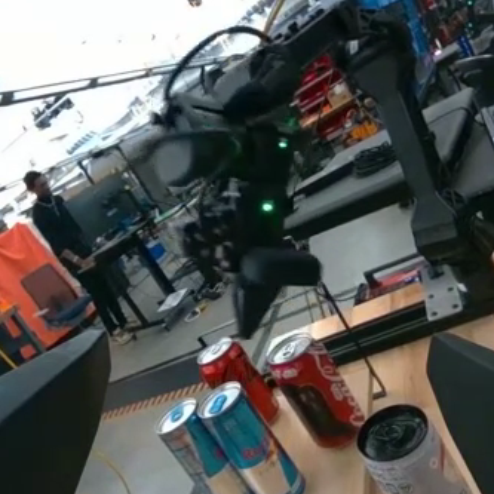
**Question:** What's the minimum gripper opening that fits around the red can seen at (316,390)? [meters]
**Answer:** 0.060 meters

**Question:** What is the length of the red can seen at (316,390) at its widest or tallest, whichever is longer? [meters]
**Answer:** 0.128 meters

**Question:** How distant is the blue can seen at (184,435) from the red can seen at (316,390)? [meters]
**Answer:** 0.144 meters

